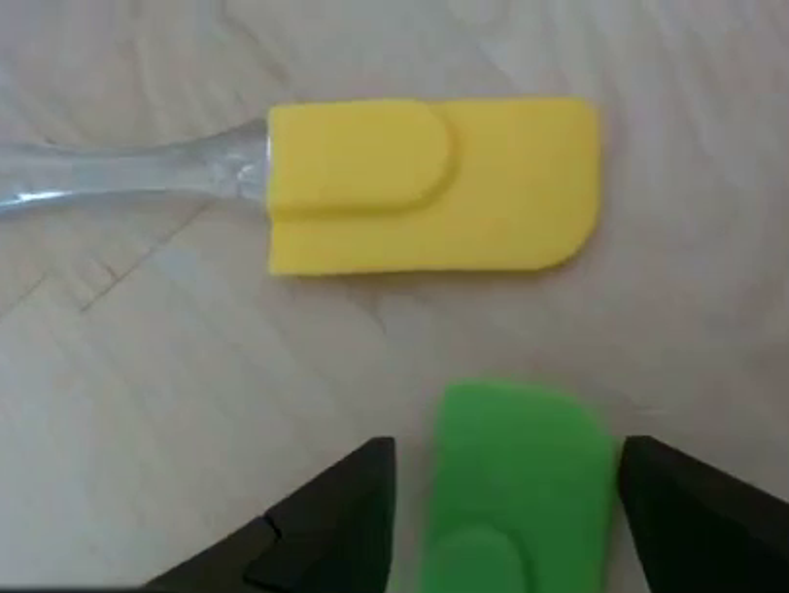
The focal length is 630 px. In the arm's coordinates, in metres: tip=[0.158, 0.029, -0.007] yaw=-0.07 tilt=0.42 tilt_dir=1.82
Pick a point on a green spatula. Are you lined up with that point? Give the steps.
Green spatula: pixel (525, 516)
Spot straight below the gripper: (509, 454)
Gap right in the picture: about 0.003 m
Gap up in the picture: about -0.011 m
Picture right, in the arm's axes = (cos(yaw), sin(yaw)) = (cos(-0.07), sin(-0.07)) = (0.998, -0.070)
Picture up, in the arm's axes = (-sin(yaw), cos(yaw)) = (0.070, 0.998)
Move = gap right * picture right + gap up * picture up = 0.003 * (0.998, -0.070) + (-0.011) * (0.070, 0.998) = (0.002, -0.011) m
New position = tip + move = (0.158, 0.029) + (0.002, -0.011) = (0.160, 0.018) m
Distance to move = sqrt(0.002^2 + (-0.011)^2) = 0.011 m
Lined up (within 0.02 m)? 0.011 < 0.02, so yes
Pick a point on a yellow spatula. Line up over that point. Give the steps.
Yellow spatula: pixel (430, 185)
Spot straight below the gripper: (509, 454)
Gap right in the picture: about -0.015 m
Gap up in the picture: about 0.050 m
Picture right, in the arm's axes = (cos(yaw), sin(yaw)) = (cos(-0.07), sin(-0.07)) = (0.998, -0.070)
Picture up, in the arm's axes = (-sin(yaw), cos(yaw)) = (0.070, 0.998)
Move = gap right * picture right + gap up * picture up = -0.015 * (0.998, -0.070) + 0.050 * (0.070, 0.998) = (-0.011, 0.051) m
New position = tip + move = (0.158, 0.029) + (-0.011, 0.051) = (0.147, 0.080) m
Distance to move = sqrt((-0.011)^2 + 0.051^2) = 0.052 m
Lined up before moving (within 0.02 m)? 0.052 >= 0.02, so no
